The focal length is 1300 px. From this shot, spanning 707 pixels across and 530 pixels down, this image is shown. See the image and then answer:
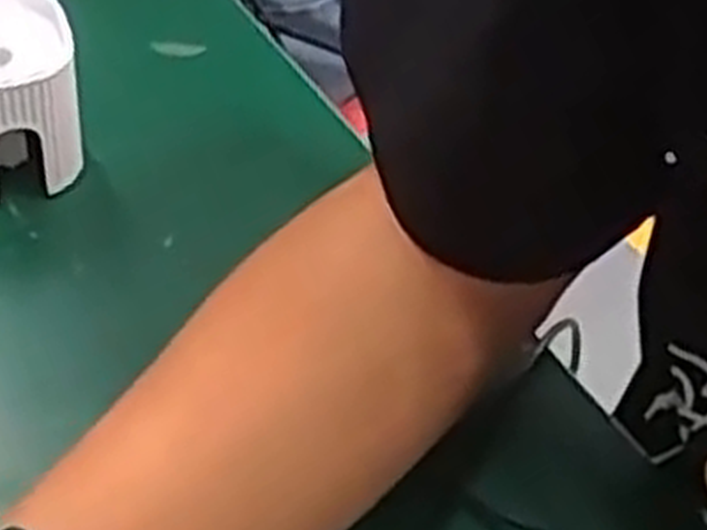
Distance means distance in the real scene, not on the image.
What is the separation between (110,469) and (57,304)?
0.445ft

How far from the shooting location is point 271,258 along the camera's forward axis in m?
0.398

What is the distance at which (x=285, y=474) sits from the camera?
36.4cm

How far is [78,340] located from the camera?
0.459 meters

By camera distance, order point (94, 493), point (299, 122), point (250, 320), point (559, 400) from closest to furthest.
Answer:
point (94, 493) → point (250, 320) → point (559, 400) → point (299, 122)

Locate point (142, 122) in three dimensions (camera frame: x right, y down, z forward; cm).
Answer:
(-8.8, -5.9, 53.2)

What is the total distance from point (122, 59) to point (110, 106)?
0.091 ft

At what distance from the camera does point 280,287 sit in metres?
0.385

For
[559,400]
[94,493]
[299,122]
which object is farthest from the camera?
[299,122]

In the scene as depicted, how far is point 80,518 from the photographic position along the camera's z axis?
13.13 inches

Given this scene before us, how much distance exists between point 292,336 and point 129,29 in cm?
24.1

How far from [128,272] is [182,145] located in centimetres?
6.9

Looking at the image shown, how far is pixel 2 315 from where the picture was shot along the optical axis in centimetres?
46.3

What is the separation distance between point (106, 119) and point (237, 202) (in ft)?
0.229

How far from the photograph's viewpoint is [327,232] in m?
0.399

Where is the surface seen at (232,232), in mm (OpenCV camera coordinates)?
(-46, -12, 491)

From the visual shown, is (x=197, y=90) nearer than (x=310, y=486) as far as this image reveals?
No

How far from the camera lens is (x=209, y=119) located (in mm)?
536

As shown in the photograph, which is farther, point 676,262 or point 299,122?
point 299,122

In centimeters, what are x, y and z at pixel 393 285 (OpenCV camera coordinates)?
(1.1, 0.6, 38.3)

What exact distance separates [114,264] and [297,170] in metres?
0.083

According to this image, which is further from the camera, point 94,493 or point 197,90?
point 197,90

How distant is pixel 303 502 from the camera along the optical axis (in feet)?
1.210
